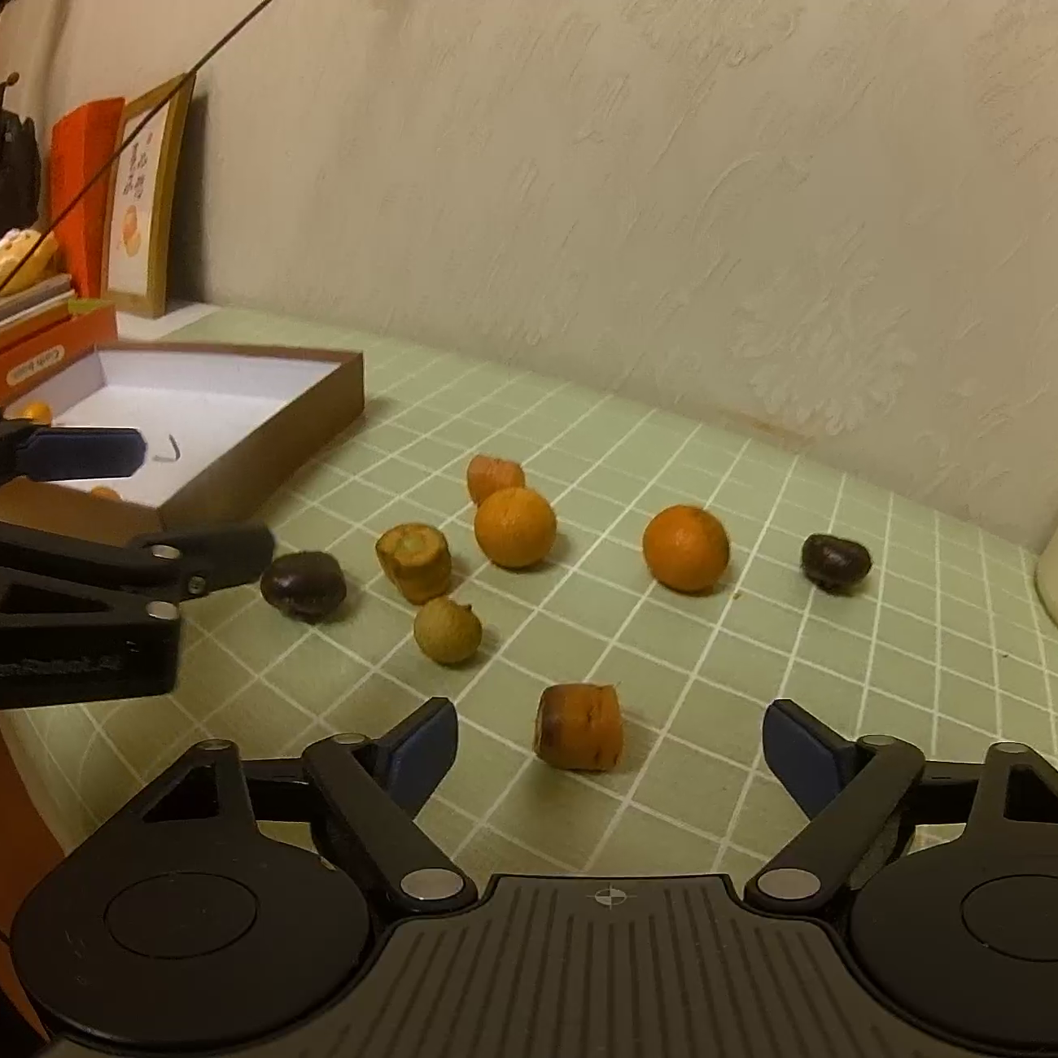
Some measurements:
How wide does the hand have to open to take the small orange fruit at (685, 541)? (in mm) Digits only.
43
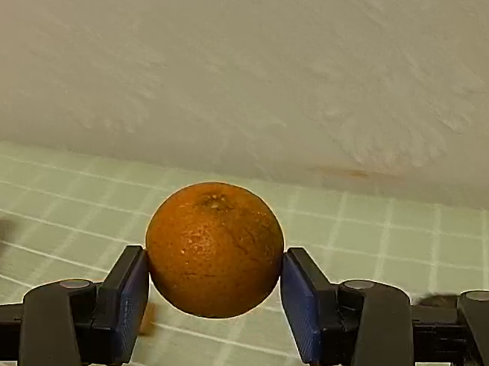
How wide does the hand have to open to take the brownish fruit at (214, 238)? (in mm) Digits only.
34
